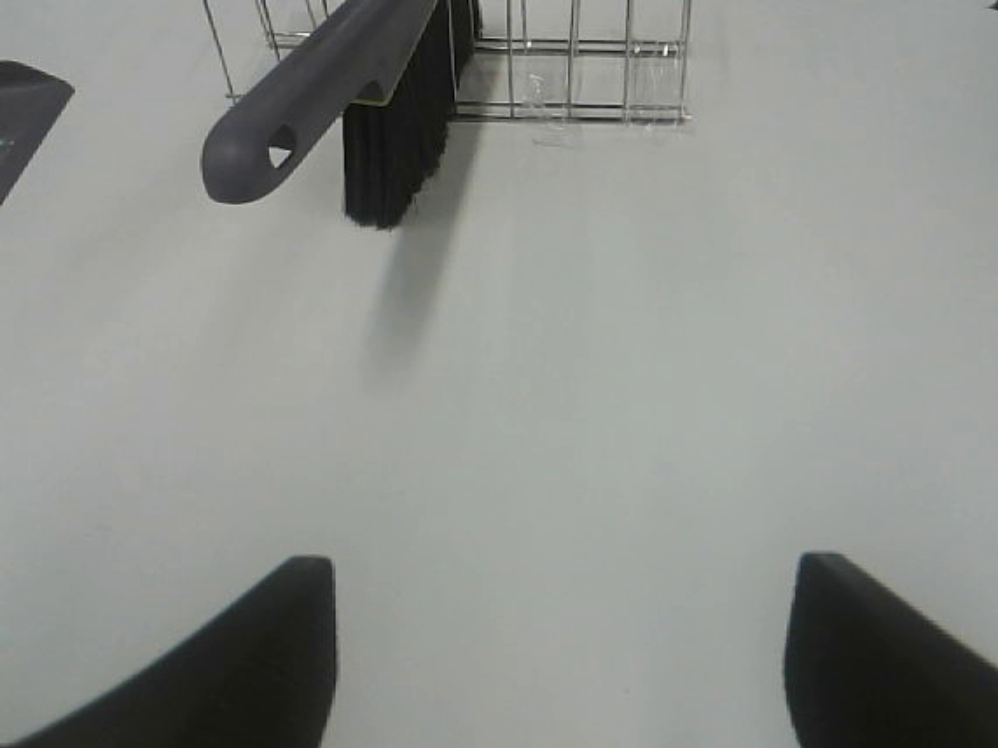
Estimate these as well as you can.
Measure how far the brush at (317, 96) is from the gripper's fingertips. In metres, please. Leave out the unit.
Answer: 0.298
